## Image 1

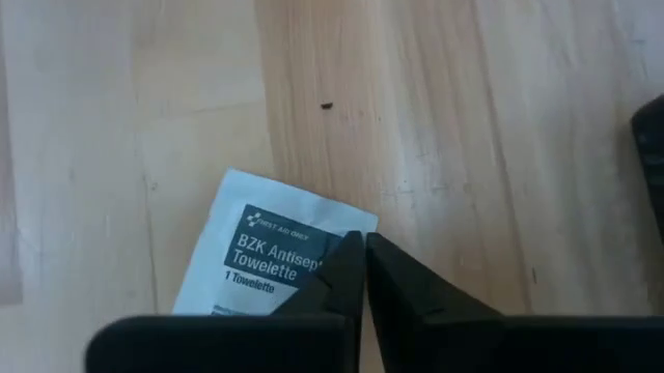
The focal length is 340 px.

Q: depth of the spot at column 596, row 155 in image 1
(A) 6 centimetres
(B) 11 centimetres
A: B
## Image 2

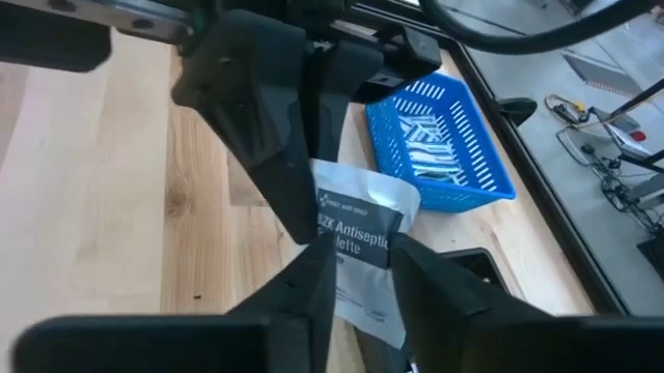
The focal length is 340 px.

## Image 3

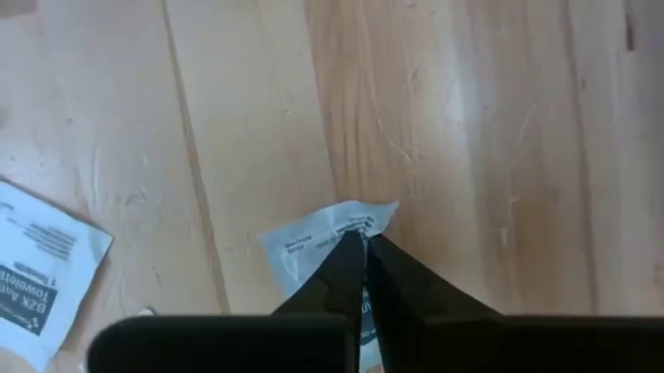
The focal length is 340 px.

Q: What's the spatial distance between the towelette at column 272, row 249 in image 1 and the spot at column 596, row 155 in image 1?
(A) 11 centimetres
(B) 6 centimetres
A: A
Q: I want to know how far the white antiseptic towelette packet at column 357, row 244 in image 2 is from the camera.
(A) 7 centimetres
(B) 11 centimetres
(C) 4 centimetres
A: B
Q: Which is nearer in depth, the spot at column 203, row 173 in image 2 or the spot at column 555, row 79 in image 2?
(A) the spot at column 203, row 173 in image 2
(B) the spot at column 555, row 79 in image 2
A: A
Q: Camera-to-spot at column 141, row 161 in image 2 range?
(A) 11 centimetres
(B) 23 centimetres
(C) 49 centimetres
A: B
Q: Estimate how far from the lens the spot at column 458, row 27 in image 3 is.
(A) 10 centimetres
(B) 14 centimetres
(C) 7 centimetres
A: A
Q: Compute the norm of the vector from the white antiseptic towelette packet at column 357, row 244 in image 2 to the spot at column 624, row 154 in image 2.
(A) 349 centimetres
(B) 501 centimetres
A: A
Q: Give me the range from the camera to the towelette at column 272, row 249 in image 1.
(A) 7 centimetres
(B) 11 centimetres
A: B
